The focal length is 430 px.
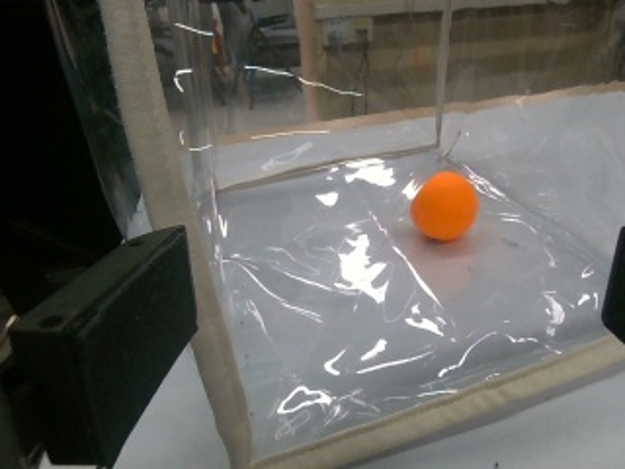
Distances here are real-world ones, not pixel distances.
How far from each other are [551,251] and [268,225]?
0.584ft

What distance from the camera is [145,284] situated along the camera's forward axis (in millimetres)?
74

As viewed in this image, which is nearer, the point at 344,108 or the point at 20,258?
the point at 344,108

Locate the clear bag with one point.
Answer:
[350,294]

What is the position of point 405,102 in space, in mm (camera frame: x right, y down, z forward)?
(107, -151, 478)

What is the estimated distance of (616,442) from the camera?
13.9 cm

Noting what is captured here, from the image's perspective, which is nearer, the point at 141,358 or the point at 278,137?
the point at 141,358

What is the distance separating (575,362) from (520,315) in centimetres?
3.8

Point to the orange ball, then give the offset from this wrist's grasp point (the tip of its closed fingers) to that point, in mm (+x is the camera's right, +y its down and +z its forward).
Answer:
(444, 206), offset (55, -18, 129)

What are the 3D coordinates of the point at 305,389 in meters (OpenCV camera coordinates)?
(-0.003, 0.064, 0.177)

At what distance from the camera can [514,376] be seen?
0.157 meters

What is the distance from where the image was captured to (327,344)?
0.196 meters

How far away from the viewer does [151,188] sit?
11.1cm

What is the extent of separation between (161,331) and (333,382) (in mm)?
115

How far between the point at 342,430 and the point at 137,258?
4.07 inches

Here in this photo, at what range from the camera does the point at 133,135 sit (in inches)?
4.20

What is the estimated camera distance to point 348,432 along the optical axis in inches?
5.78

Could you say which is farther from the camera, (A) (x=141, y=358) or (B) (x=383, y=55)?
(B) (x=383, y=55)

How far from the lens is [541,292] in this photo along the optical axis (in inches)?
8.19
